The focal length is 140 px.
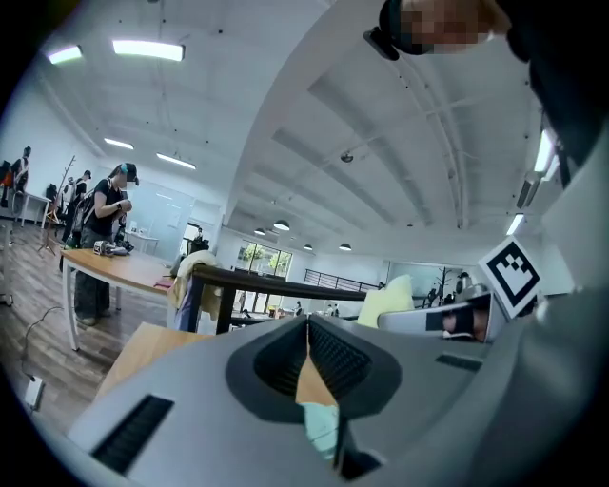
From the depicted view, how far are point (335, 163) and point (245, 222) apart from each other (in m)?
4.387

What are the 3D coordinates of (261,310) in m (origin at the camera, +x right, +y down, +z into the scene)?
(-2.030, 3.119, 6.338)

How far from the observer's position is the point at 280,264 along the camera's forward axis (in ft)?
21.026

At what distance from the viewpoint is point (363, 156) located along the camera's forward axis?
249.2 cm

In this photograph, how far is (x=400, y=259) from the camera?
15.579 feet

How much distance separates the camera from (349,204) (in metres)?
4.589

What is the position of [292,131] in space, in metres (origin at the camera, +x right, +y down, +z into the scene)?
(-0.225, -2.274, 2.423)

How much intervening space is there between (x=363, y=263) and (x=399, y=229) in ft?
6.614

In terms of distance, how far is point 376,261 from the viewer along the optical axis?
561.1 centimetres

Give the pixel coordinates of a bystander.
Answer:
[103, 211]

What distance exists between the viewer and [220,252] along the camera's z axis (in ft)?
16.736

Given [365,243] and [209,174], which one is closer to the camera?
[209,174]

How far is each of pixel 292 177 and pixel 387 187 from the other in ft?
8.581

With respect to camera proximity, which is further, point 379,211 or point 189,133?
point 379,211

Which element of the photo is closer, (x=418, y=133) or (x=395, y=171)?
(x=418, y=133)

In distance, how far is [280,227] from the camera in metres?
4.127

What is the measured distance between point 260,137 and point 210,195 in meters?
3.801

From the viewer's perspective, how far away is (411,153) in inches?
78.62
